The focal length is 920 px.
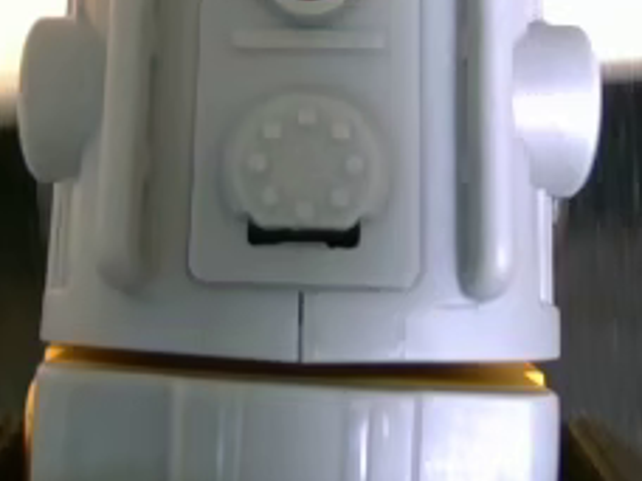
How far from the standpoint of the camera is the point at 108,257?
0.07 m

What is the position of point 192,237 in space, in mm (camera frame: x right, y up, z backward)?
(-11, 0, -75)

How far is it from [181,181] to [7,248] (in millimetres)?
217

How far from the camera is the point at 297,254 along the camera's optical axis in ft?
0.25

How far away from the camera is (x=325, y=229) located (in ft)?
0.24

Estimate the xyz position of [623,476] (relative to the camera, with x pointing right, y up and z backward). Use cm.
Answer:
(2.5, -2.0, -8.0)

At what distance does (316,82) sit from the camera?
0.08 metres

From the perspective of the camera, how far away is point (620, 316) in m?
0.28

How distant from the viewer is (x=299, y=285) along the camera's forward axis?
0.07 metres

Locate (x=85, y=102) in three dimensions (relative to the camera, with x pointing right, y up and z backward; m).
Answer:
(-0.021, 0.012, -0.080)

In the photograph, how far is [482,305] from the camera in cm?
7.7

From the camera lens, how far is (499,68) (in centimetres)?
7.9

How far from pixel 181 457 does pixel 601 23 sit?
152 mm

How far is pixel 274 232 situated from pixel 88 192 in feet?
0.06

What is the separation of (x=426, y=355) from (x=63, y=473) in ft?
0.10

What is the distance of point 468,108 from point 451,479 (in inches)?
1.21

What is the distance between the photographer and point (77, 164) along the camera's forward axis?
3.16 inches
